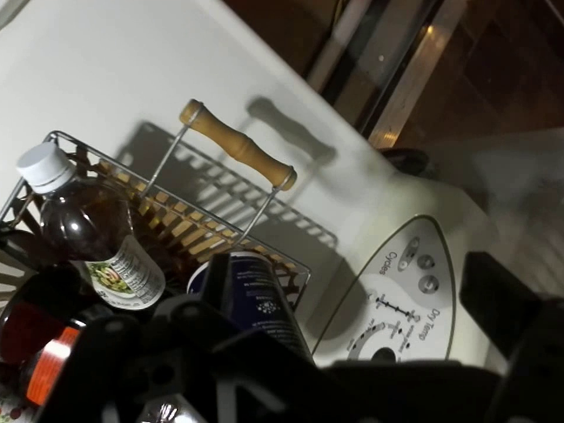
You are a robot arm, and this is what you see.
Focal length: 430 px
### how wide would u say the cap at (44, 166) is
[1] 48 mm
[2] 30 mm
2

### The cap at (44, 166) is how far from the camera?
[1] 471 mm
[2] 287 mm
2

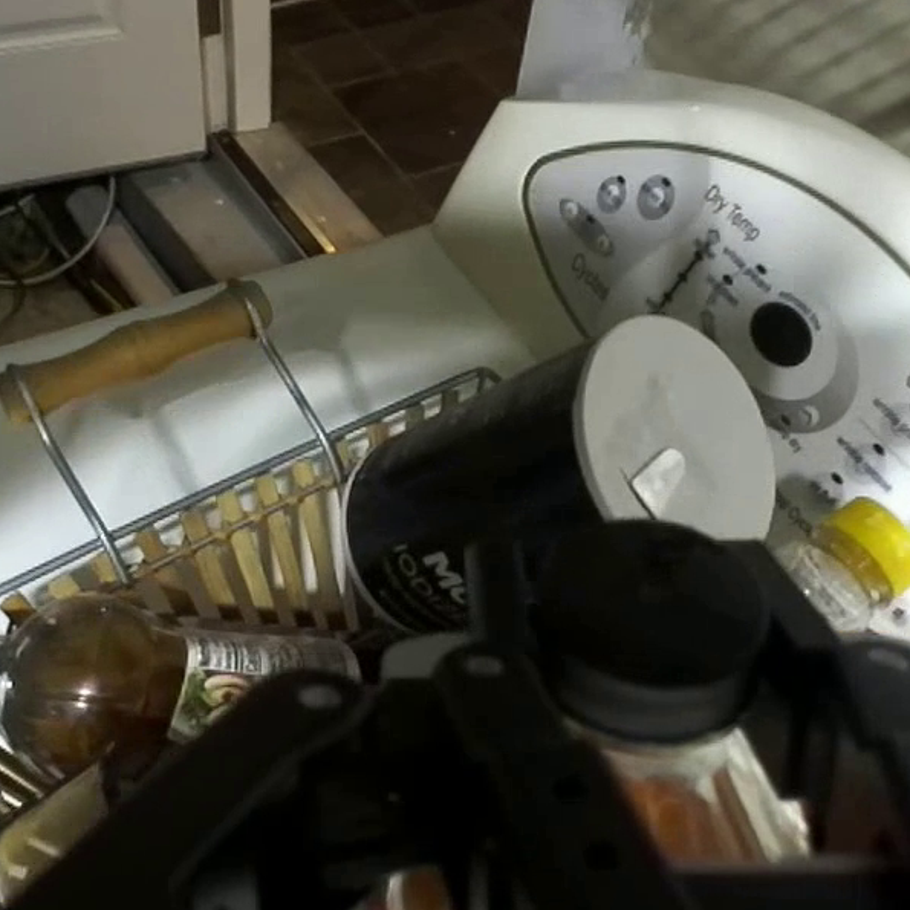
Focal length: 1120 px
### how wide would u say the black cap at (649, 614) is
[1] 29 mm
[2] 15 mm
1

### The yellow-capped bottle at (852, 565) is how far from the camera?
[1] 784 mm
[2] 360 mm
2

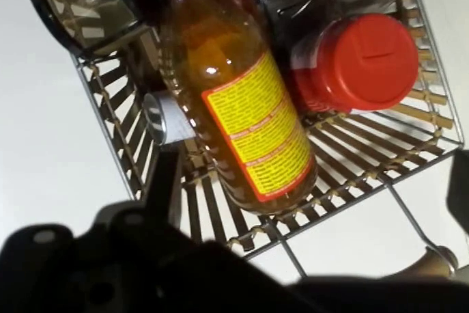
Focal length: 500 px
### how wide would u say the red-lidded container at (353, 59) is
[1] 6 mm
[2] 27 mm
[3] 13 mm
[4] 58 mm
4

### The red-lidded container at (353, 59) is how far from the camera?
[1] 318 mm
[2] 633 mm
1

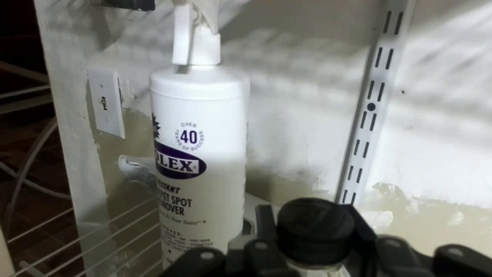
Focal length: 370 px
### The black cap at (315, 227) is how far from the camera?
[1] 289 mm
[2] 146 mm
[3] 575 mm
2

